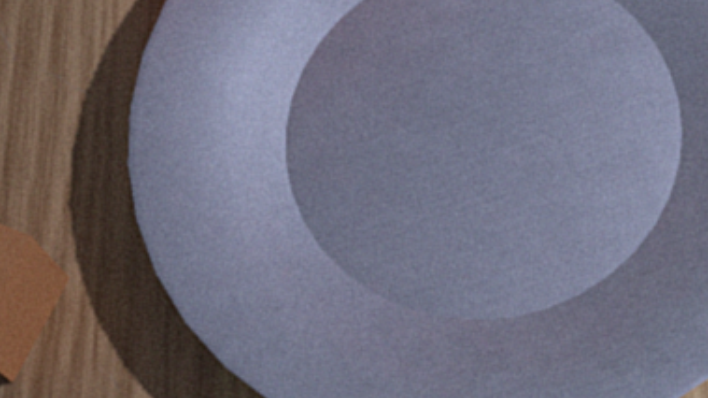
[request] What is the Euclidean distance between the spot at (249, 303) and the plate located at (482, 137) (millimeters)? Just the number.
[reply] 109
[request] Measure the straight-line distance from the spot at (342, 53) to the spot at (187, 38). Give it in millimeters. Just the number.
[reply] 60
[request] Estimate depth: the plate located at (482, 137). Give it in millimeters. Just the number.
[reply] 596
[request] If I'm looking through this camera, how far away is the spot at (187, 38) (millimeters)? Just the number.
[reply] 614
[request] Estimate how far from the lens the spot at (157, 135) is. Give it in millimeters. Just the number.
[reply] 598
